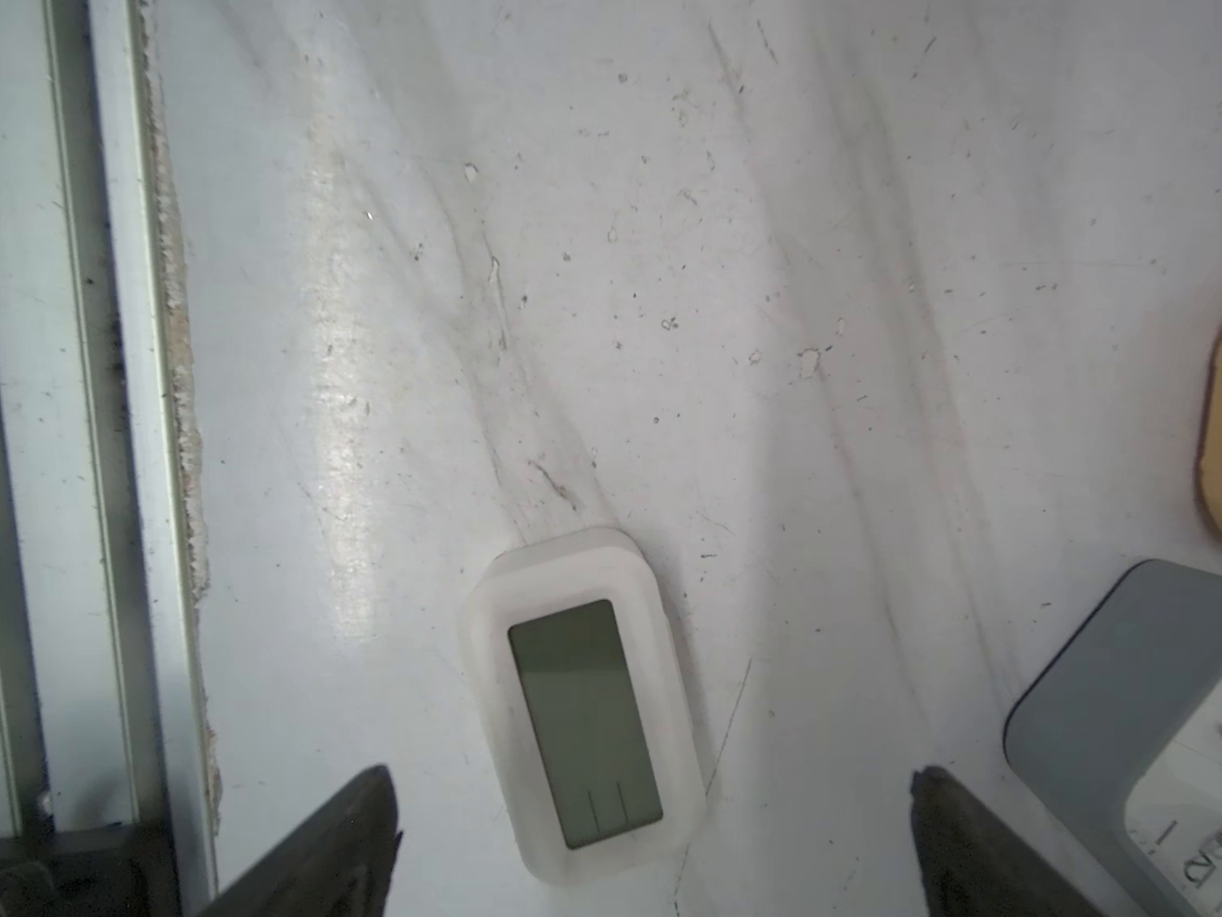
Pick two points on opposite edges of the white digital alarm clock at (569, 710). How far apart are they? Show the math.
Physical size ≈ 5.3 cm
Opposite edges: (486, 735), (680, 677)
Apparent size = √((680 - 486)² + (735 - 677)²) = 202 px
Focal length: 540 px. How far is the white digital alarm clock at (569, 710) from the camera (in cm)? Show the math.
Depth = focal length · physical size / apparent size = 540 · 5.3 / 202 = 14.2 cm
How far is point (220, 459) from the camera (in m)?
0.149
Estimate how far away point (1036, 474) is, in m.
0.199
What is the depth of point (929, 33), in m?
0.174
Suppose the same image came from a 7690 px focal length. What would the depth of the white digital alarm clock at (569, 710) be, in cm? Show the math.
Depth = focal length · physical size / apparent size = 7690 · 5.3 / 202 = 201.8 cm
